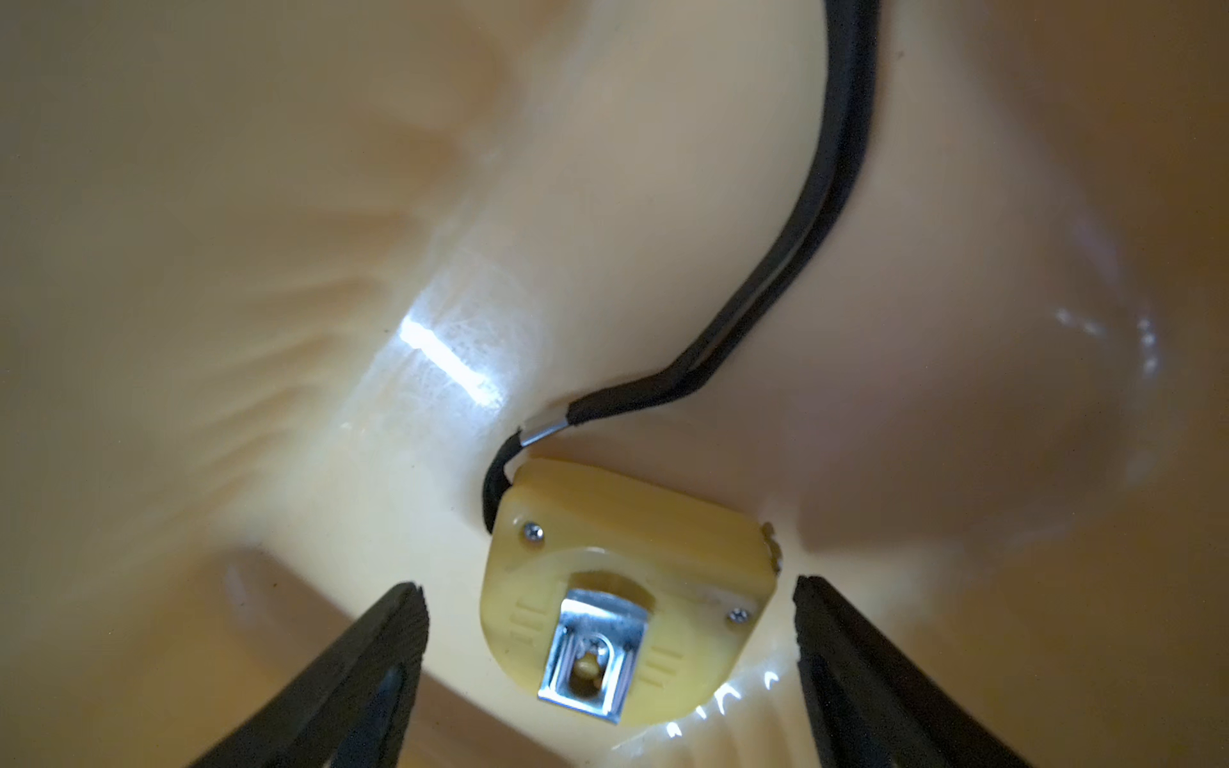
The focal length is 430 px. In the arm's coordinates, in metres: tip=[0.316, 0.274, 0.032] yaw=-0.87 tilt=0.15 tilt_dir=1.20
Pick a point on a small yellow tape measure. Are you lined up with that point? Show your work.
Small yellow tape measure: pixel (632, 533)
Spot straight below the gripper: (608, 616)
Error right in the image ≈ 0.005 m
Error up in the image ≈ 0.021 m
Image right, in the arm's axes = (cos(yaw), sin(yaw)) = (cos(-0.87), sin(-0.87)) = (0.645, -0.764)
Image up, in the arm's axes = (-sin(yaw), cos(yaw)) = (0.764, 0.645)
Move = error right × image right + error up × image up = 0.005 × (0.645, -0.764) + 0.021 × (0.764, 0.645) = (0.019, 0.010) m
New position = tip + move = (0.316, 0.274) + (0.019, 0.010) = (0.335, 0.284) m
Distance to move = √(0.019² + 0.010²) = 0.021 m
Lined up (within 0.02 m)? 0.021 ≥ 0.02, so no
